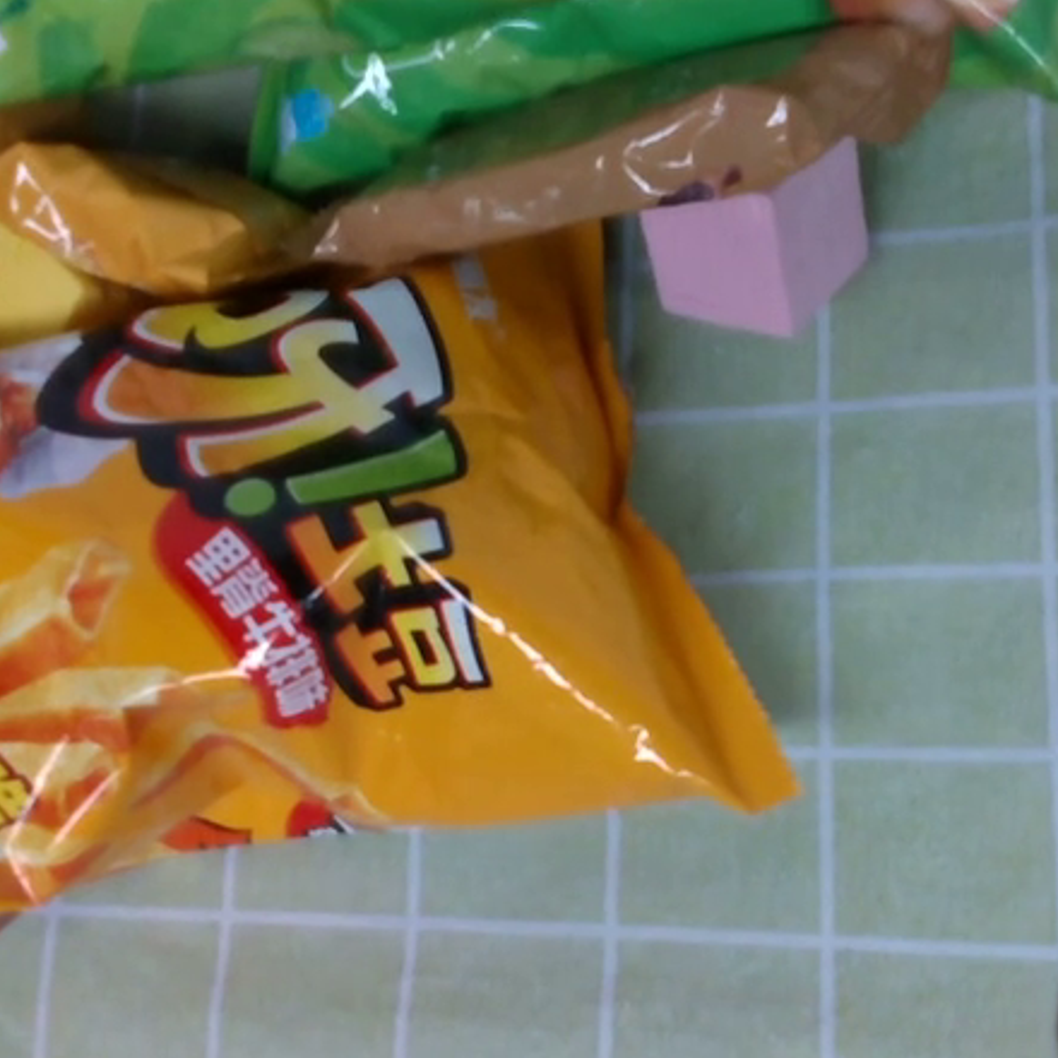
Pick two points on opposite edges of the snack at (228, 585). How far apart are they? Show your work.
Real size ≈ 12.1 cm
Edge pixels: (157, 311), (294, 835)
Size in the image = √((294 - 157)² + (835 - 311)²) = 542 px
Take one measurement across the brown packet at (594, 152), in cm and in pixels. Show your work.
Real size ≈ 13.7 cm
Edge pixels: (325, 212), (947, 74)
Size in the image = √((947 - 325)² + (212 - 74)²) = 637 px
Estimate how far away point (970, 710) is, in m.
0.316
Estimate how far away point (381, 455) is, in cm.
28.6
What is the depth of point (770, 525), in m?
0.336
